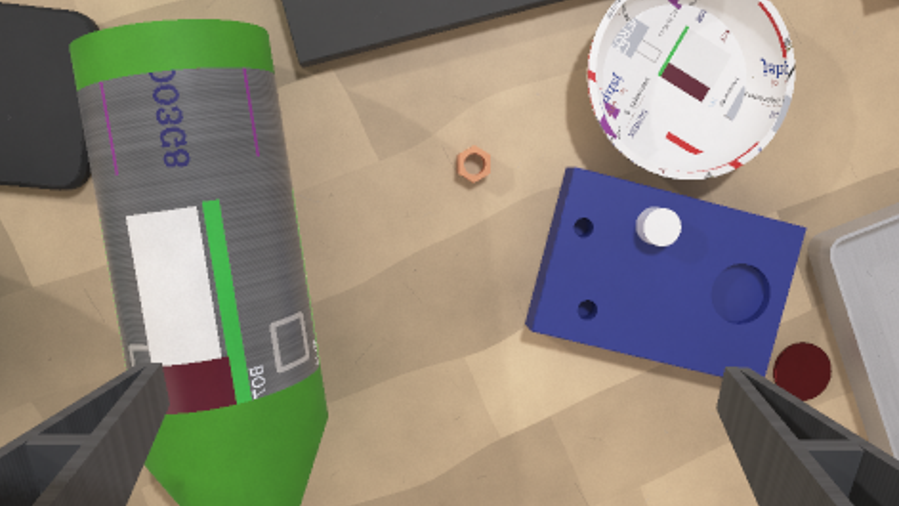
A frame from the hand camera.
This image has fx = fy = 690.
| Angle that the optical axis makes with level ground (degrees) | 81 |
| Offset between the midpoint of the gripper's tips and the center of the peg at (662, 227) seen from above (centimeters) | 9.8 |
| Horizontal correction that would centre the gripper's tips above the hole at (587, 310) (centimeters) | 7.3 |
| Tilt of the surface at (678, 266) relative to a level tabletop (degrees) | 0 |
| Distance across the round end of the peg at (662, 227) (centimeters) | 1.5 |
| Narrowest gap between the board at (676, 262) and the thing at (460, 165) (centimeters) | 3.1 |
